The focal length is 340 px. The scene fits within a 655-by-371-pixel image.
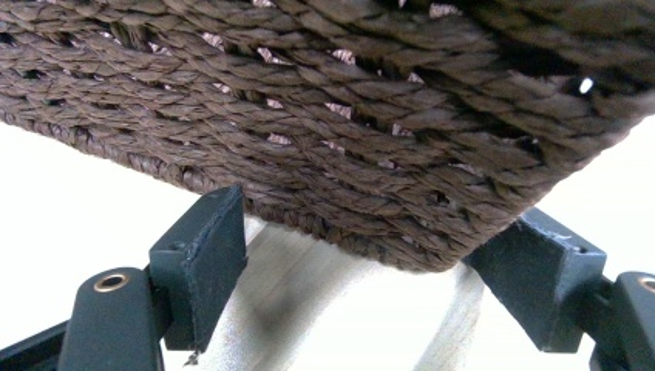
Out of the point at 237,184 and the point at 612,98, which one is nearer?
the point at 612,98

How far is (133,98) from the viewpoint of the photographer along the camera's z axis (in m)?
0.086

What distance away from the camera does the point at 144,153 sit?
0.354 feet

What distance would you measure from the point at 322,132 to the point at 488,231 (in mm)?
38

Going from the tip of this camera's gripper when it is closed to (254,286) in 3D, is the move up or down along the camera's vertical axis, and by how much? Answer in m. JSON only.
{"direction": "down", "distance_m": 0.023}

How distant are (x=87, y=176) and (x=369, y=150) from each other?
0.111 meters

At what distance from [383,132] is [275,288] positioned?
6.3cm

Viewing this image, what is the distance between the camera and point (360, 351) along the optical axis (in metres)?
0.093

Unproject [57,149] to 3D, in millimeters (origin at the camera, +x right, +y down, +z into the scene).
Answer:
(-103, -14, 128)

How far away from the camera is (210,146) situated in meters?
0.090

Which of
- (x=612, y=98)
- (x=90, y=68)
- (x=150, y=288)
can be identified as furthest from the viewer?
(x=90, y=68)

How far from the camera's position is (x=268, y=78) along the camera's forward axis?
62 millimetres

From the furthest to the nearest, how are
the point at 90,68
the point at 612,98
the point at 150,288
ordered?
the point at 90,68 → the point at 150,288 → the point at 612,98

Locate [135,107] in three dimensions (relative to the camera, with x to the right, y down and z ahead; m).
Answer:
(-0.052, -0.021, 0.089)

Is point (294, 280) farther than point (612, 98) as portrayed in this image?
Yes

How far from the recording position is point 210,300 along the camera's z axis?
68 mm

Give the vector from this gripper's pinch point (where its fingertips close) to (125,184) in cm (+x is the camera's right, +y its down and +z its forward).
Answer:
(-8.2, -0.8, 0.6)

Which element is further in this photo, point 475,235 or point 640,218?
point 640,218

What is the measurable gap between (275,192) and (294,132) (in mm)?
24

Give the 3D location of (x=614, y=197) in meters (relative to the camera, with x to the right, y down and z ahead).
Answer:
(0.100, 0.004, 0.116)

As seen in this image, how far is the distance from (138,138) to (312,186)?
5.9cm

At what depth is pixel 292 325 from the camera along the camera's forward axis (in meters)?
0.096

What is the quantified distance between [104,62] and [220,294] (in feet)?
0.200

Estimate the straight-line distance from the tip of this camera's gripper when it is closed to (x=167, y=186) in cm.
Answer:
6.7

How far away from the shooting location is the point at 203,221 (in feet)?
0.224

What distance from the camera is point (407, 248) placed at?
88 millimetres

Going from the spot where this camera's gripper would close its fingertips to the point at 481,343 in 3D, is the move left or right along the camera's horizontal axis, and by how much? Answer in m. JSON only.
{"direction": "right", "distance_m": 0.033}
